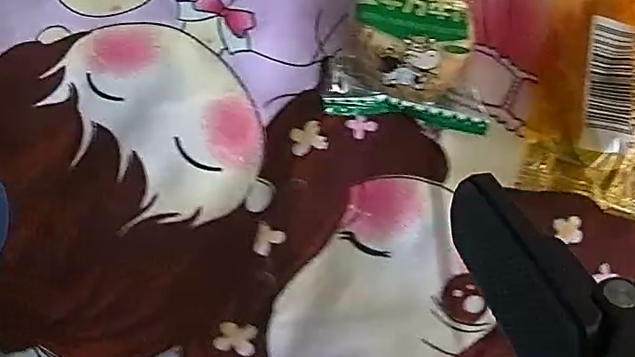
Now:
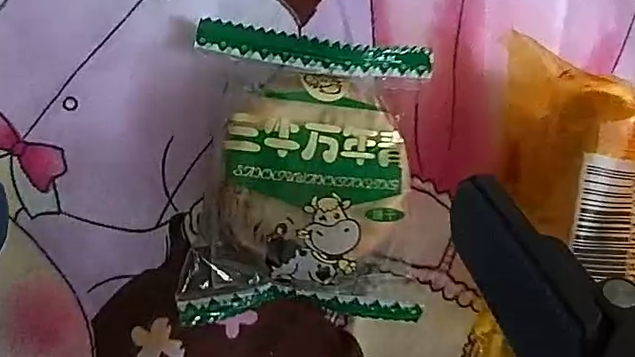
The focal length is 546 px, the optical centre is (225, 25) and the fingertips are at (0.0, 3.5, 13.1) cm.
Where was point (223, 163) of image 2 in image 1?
[355, 11]
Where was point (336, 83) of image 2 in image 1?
out of view
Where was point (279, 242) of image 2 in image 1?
[388, 59]
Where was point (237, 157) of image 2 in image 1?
[362, 7]
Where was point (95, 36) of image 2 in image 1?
out of view
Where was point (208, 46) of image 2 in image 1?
out of view
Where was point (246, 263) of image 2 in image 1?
[368, 73]
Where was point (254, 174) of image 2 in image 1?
[372, 17]
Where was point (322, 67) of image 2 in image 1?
out of view
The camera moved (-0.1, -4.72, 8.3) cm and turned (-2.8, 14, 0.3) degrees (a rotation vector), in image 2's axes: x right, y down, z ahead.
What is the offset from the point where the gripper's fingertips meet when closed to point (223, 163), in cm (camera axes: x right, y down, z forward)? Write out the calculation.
Match in image 1: (355, 11)
Lens distortion: small
Corrected for the turn = (355, 11) rotated by (2.8, -14, -0.3) degrees = (219, -15)
Parallax in y = -15 − 163 = -178 px
Pixels from centre = -15 − 25 = -40 px
Depth = (focal length × move down − pixels from centre × move ahead) / parallax = (546 × (-4.72) − (-40) × 8.3) / (-178) = (-2577.12 − (-332)) / (-178) = -2245.12 / (-178) = 12.6 cm
Right of the camera = (x − centre x) × depth / focal length = (223 − 225) × 12.6 / 546 = 0.0 cm
Down from the camera = (y − centre y) × depth / focal length = (163 − 25) × 12.6 / 546 = 3.2 cm
Offset = (right, down, depth) − fingertips = (0.0, 3.2, 12.6) − (0.0, 3.5, 13.1) = (0.0, -0.3, -0.5) cm
Between the fingers? yes
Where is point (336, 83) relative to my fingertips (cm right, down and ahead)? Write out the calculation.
Match in image 1: out of view, so can't triangulate
Estimated depth ≈ 13.5 cm
Right of the camera = (x − centre x) × depth / focal length = (336 − 225) × 13.5 / 546 = 2.7 cm
Down from the camera = (y − centre y) × depth / focal length = (83 − 25) × 13.5 / 546 = 1.4 cm
Offset = (right, down, depth) − fingertips = (2.7, 1.4, 13.5) − (0.0, 3.5, 13.1) = (2.7, -2.1, 0.4) cm
Between the fingers? no
